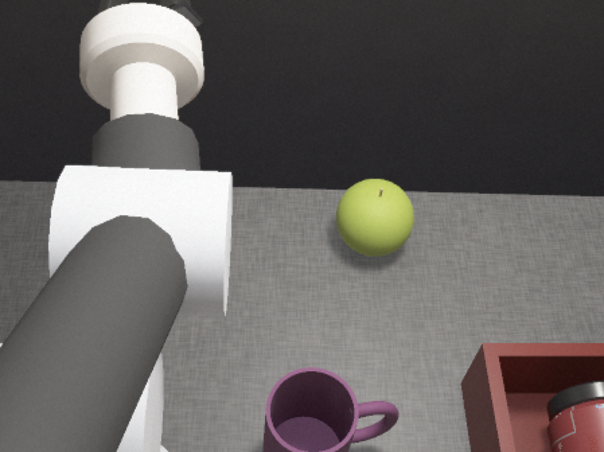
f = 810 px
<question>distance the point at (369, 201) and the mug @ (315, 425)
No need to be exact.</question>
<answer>20 cm.</answer>
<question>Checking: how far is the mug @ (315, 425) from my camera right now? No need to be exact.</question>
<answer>65 cm.</answer>
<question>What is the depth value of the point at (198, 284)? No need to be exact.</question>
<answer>45 cm.</answer>
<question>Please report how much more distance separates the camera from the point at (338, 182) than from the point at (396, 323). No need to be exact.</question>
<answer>58 cm.</answer>
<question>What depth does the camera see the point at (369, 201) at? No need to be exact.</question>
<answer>71 cm.</answer>
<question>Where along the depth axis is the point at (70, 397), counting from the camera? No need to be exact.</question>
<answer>32 cm.</answer>
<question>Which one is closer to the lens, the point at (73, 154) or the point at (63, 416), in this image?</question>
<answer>The point at (63, 416).</answer>
